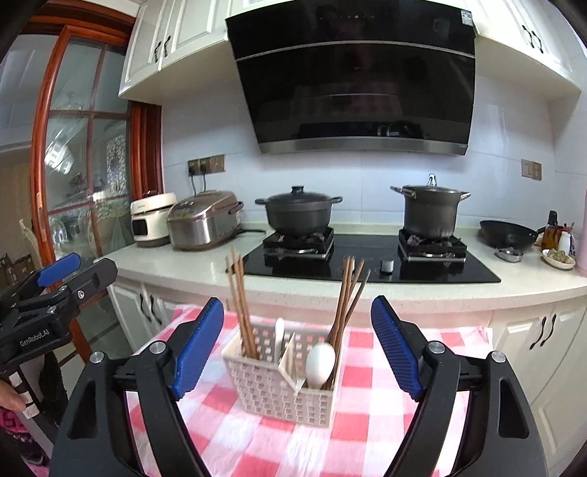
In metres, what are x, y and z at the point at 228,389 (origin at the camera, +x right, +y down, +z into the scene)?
(-0.120, 0.277, 0.351)

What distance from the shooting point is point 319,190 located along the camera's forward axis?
3.449 feet

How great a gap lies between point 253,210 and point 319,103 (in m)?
0.614

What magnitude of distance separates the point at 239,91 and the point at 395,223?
1.021 meters

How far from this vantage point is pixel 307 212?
2.360ft

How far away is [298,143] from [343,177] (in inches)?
10.05

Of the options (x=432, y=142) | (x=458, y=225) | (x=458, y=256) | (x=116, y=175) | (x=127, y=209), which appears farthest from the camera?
(x=127, y=209)

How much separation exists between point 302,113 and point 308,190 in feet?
1.199

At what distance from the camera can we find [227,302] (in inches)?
24.34

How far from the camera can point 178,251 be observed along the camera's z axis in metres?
0.891

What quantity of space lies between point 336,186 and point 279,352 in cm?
84.5

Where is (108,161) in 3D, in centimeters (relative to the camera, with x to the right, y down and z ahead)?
(-113.9, -47.4, 103.9)

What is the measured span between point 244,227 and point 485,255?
1.087 meters

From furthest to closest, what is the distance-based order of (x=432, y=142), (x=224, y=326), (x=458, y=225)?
(x=458, y=225) > (x=432, y=142) > (x=224, y=326)

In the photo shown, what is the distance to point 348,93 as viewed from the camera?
2.351ft

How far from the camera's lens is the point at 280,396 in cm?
25.8

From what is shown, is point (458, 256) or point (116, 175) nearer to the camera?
point (458, 256)

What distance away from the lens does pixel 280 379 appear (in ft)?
0.807

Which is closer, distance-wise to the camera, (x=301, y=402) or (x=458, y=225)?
(x=301, y=402)

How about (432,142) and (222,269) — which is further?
(432,142)

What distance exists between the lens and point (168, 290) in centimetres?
68.1

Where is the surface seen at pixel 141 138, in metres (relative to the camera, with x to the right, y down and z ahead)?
(-0.965, -0.636, 1.140)

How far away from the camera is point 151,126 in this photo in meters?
1.155
